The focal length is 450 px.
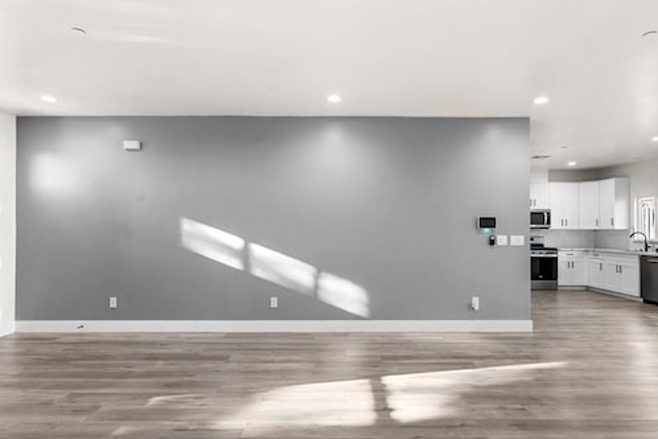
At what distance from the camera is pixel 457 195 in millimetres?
5858

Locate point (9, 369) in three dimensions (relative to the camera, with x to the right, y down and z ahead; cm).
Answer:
(-302, 142, 437)

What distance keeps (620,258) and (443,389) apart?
7.01 metres

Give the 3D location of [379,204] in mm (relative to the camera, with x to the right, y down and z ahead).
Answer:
(684, -201, 5897)

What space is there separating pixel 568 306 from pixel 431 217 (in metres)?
3.76

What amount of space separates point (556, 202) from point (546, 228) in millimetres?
696

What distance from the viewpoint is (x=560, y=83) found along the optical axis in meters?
4.42

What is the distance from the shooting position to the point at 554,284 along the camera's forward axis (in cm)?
983

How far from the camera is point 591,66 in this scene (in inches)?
156

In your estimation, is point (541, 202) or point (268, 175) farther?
point (541, 202)

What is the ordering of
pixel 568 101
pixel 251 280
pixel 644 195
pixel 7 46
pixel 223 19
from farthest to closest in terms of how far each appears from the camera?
pixel 644 195
pixel 251 280
pixel 568 101
pixel 7 46
pixel 223 19

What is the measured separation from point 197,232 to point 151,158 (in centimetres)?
116

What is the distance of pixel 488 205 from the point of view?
5.83m

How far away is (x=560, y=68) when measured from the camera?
13.1ft

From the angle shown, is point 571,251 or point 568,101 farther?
point 571,251

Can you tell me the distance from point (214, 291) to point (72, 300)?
1865mm

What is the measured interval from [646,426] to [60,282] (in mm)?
6450

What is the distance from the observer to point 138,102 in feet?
17.7

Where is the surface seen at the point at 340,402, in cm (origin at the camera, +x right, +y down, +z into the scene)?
(9, 140, 339)

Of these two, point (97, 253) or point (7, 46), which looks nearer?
point (7, 46)

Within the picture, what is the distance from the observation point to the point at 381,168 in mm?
5910

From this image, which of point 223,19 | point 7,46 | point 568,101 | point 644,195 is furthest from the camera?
point 644,195

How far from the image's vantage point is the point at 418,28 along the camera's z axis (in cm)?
328
